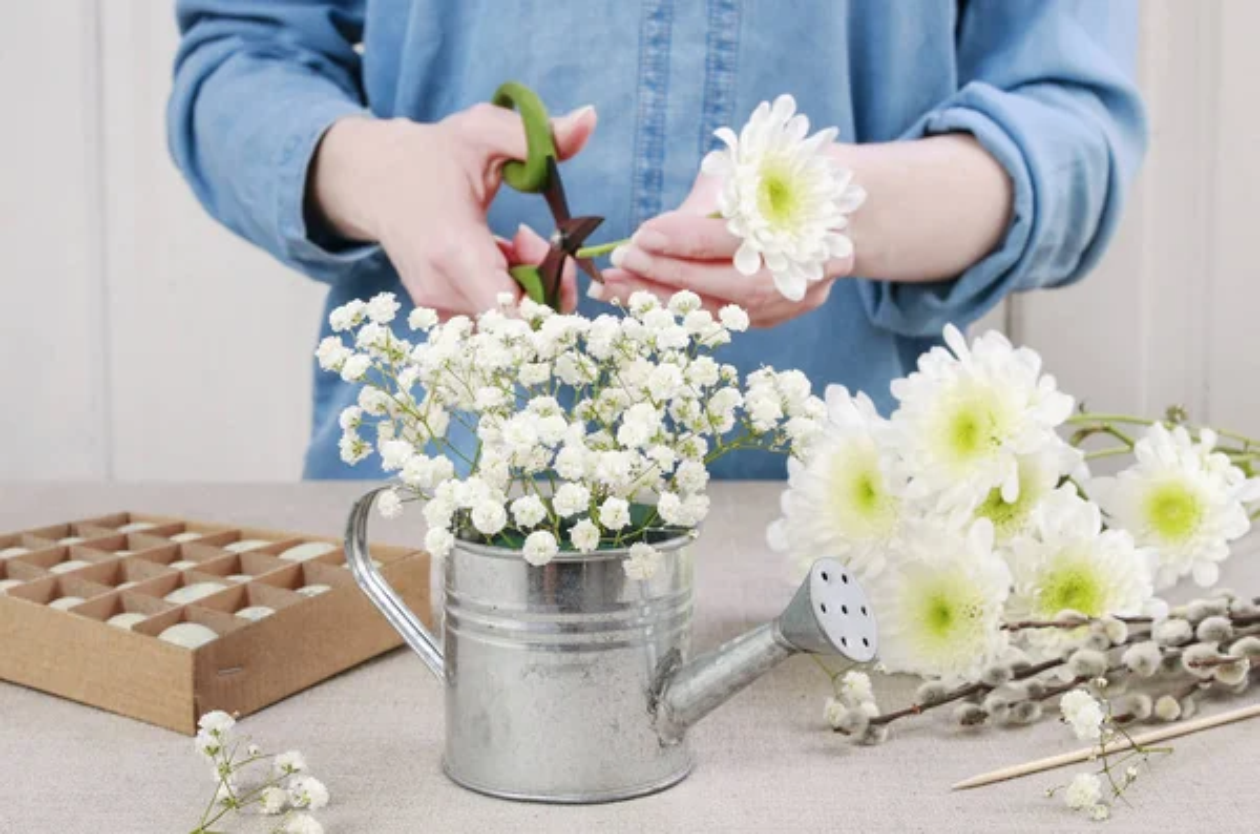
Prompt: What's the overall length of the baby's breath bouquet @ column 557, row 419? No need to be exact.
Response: Along its longest axis, the baby's breath bouquet @ column 557, row 419 measures 7 inches.

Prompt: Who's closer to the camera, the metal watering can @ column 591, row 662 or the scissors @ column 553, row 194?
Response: In this photo, of the metal watering can @ column 591, row 662 and the scissors @ column 553, row 194, the one closer to the camera is the metal watering can.

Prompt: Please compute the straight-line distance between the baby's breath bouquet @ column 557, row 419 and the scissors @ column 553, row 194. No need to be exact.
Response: The distance from the baby's breath bouquet @ column 557, row 419 to the scissors @ column 553, row 194 is 12 inches.

